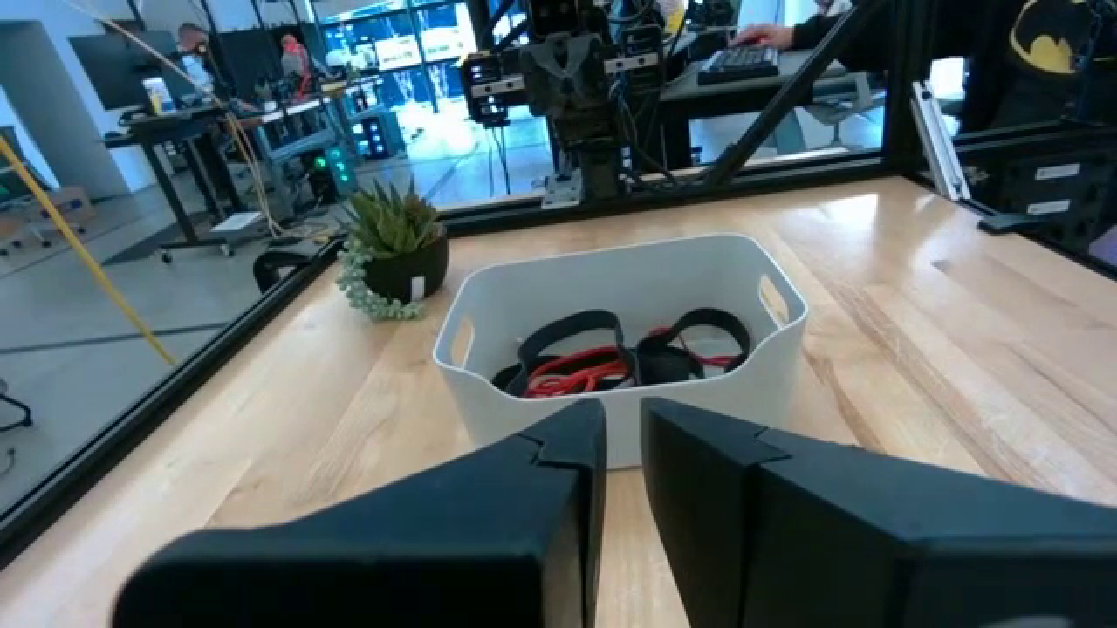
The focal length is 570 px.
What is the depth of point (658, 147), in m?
1.188
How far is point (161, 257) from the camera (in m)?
3.947
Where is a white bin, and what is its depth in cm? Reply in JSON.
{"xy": [657, 279], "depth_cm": 39.8}
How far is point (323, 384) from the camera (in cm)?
45.9
